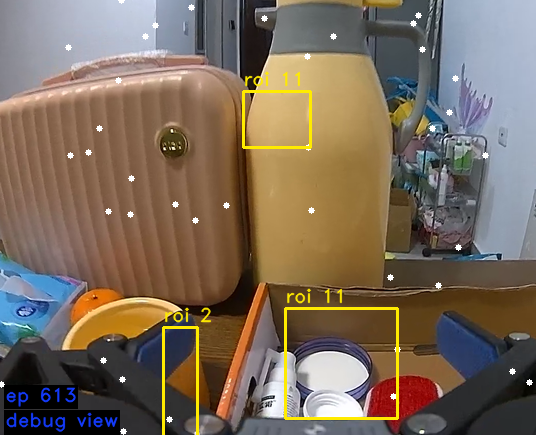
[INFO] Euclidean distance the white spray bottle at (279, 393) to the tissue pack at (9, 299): 259 mm
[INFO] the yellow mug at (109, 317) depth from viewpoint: 269 mm
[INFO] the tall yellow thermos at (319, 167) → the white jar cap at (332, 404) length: 186 mm
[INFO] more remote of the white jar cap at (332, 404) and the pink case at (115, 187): The pink case
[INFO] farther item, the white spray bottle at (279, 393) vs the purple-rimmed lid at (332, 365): The purple-rimmed lid
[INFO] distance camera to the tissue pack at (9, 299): 288 mm
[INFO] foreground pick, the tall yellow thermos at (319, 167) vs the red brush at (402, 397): The red brush
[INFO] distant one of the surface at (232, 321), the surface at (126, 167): The surface at (232, 321)
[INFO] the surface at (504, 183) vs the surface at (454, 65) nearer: The surface at (504, 183)
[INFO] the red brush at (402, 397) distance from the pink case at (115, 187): 294 mm
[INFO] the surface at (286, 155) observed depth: 311 mm
